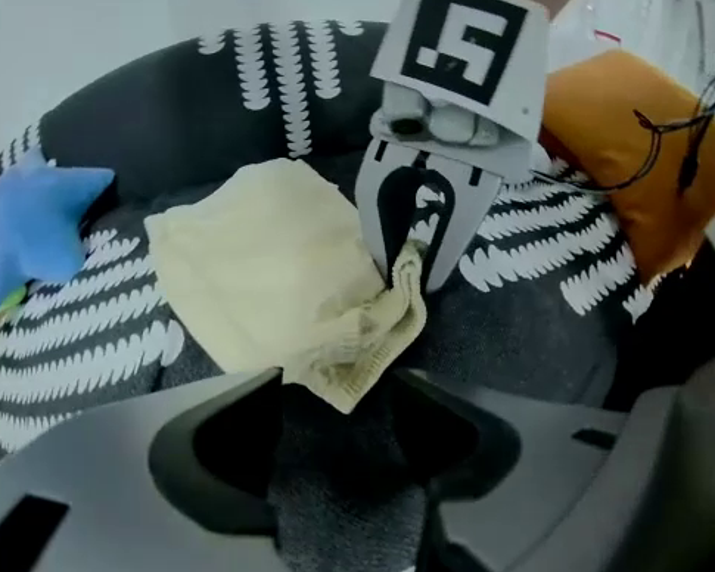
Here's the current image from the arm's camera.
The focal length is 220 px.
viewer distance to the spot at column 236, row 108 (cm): 28.7
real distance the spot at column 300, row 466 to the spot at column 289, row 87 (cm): 51.0
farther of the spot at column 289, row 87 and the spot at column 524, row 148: spot at column 289, row 87
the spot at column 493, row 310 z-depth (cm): 19.2
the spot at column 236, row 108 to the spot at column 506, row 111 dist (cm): 42.4
